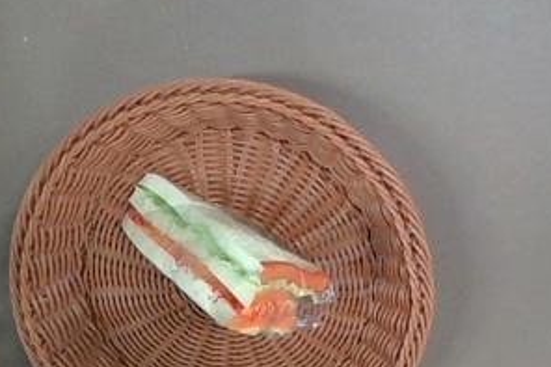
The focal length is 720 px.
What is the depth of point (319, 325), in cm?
53.9
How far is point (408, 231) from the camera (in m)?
0.476
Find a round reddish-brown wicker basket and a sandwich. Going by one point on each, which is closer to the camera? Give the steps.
Round reddish-brown wicker basket: at (86, 351), depth ≈ 54.0 cm
Sandwich: at (226, 258), depth ≈ 42.9 cm
Comparison: 42.9 < 54.0
Answer: sandwich
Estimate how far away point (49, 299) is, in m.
0.516
